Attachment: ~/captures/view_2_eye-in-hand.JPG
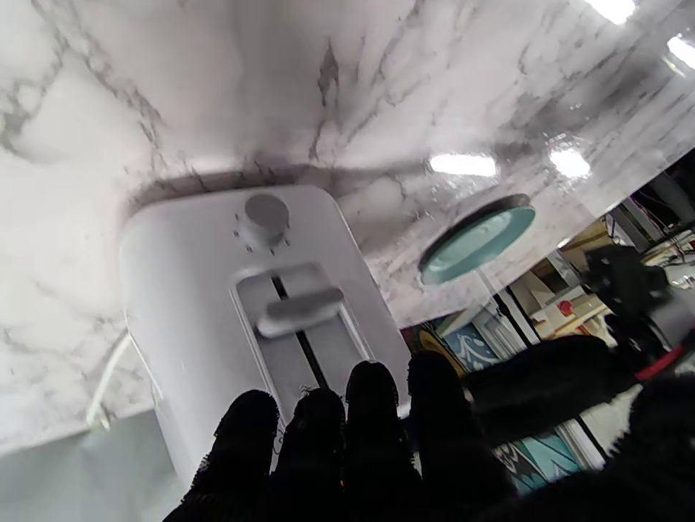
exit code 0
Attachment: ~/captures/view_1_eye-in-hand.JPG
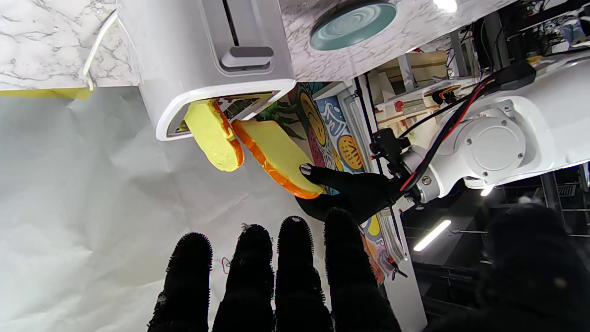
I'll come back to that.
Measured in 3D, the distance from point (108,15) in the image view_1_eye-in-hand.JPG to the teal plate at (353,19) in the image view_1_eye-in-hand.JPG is 418 mm.
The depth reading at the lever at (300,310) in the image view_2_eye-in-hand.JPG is 203 mm.
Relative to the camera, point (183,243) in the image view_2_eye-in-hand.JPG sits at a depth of 210 mm.
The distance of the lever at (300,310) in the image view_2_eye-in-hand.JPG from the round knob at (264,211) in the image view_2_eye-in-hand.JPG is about 57 mm.
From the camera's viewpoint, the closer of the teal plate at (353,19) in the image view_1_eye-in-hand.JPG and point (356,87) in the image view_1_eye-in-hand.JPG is the teal plate at (353,19) in the image view_1_eye-in-hand.JPG.
